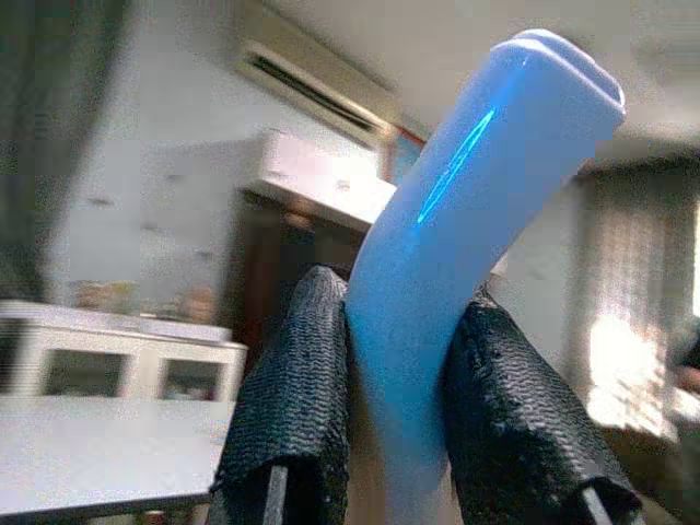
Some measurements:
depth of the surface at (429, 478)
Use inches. 3.1 inches.
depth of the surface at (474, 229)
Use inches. 2.9 inches.
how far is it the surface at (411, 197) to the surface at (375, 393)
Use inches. 1.4 inches.
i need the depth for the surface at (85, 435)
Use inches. 33.7 inches.
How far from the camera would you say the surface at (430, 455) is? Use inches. 3.1 inches.
